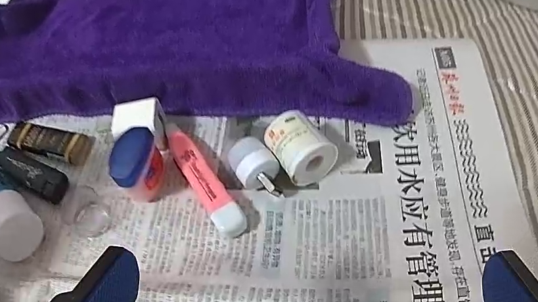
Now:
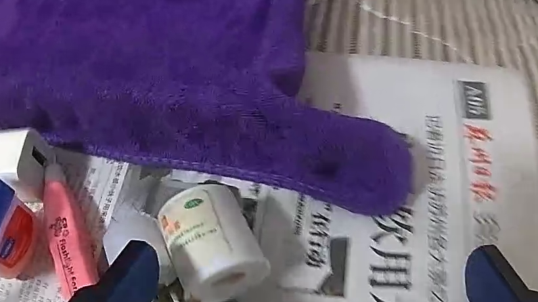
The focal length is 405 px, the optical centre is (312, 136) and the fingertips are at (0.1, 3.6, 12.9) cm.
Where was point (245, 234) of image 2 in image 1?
[322, 134]
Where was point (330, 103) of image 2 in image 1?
[361, 62]
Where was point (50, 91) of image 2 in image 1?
[173, 70]
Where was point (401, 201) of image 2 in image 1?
[408, 117]
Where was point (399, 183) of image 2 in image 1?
[405, 107]
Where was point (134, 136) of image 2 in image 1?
[235, 95]
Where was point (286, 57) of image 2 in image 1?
[331, 36]
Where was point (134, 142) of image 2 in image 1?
[234, 100]
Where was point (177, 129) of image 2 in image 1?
[266, 86]
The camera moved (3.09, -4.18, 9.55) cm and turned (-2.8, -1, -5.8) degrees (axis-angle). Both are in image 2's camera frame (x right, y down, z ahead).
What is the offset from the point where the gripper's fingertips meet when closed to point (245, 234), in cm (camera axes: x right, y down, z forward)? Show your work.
In image 1: (322, 134)
Lens distortion: small
With the camera's turn undone = (322, 134) rotated by (2.8, 1, 5.8) degrees = (330, 116)
Shift in y = 116 - 234 = -118 px
Pixels from centre = 116 - 136 = -20 px
Depth = (focal length * move down - pixels from centre * move ahead) / shift = (405 * (-4.18) - (-20) * 9.55) / (-118) = (-1692.9 - (-191)) / (-118) = -1501.9 / (-118) = 12.7 cm
Right of the camera = (x - centre x) * depth / focal length = (245 - 312) * 12.7 / 405 = -2.1 cm
Down from the camera = (y - centre y) * depth / focal length = (234 - 136) * 12.7 / 405 = 3.1 cm
Offset = (right, down, depth) - fingertips = (-2.1, 3.1, 12.7) - (0.1, 3.6, 12.9) = (-2.2, -0.5, -0.2) cm
Is that point where the fingertips would close? maybe
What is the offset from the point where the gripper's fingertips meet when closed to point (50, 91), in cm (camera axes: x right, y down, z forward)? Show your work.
In image 1: (173, 70)
Lens distortion: too large to triangulate
Depth ≈ 13.8 cm
Right of the camera ≈ -10.6 cm
Down from the camera ≈ -1.8 cm
Offset = (right, down, depth) - fingertips = (-10.6, -1.8, 13.8) - (0.1, 3.6, 12.9) = (-10.7, -5.4, 0.9) cm
Is that point where the fingertips would close? no
